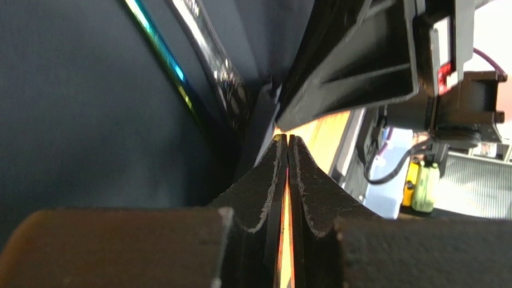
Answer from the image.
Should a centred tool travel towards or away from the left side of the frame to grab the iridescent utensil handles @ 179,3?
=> towards
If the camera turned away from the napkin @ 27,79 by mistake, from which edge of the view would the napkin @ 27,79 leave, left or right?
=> left
